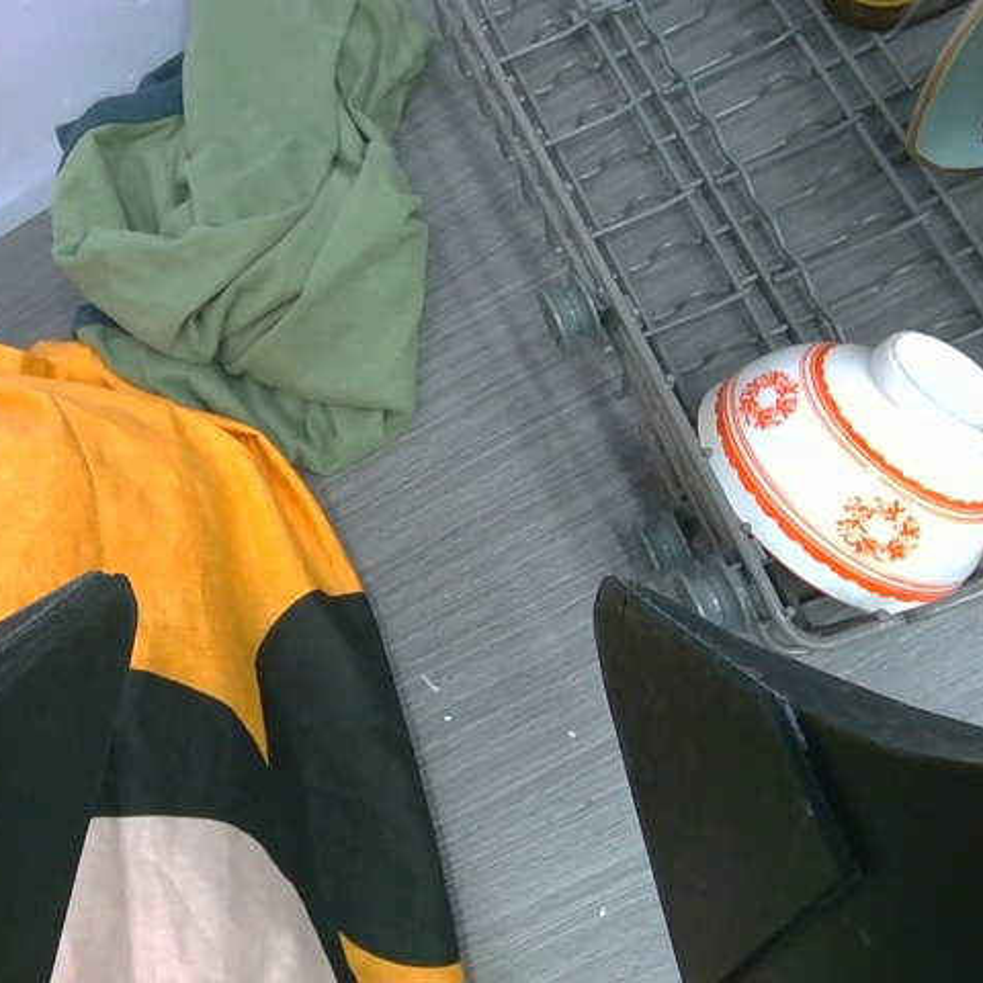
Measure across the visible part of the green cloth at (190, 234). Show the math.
True span: about 18.6 cm
Opposite edges: (54, 233), (426, 237)
Apparent span = sqrt((426 - 54)^2 + (237 - 233)^2) = 372 px
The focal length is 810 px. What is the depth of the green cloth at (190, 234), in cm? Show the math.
Depth = focal length * true span / apparent span = 810 * 18.6 / 372 = 40.5 cm
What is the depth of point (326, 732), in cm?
34.5
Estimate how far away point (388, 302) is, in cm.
38.6
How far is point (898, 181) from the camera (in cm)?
36.9
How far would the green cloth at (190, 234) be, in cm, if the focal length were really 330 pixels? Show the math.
Depth = focal length * true span / apparent span = 330 * 18.6 / 372 = 16.5 cm
